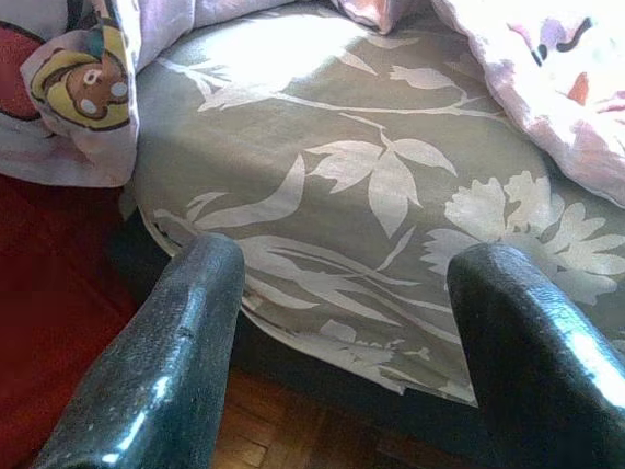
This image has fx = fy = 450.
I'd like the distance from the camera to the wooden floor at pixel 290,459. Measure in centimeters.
Approximately 56 centimeters.
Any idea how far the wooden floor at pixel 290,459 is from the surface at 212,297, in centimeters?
Approximately 56 centimeters.
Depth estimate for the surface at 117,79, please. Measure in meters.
I'd say 0.25 meters.
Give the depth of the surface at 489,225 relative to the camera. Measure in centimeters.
About 25 centimeters.
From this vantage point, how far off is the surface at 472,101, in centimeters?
Approximately 27 centimeters.
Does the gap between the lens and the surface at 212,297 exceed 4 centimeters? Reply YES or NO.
YES
